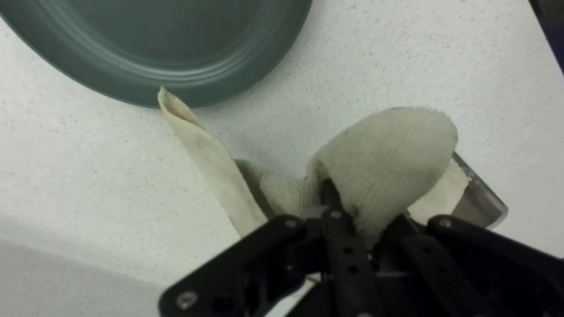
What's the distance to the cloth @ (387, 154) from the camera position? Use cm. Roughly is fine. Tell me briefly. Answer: About 14 cm from the camera.
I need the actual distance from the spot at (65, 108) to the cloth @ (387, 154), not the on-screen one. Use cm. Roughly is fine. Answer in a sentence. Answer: I'd say 33 cm.
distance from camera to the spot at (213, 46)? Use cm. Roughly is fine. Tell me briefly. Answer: Maybe 31 cm.
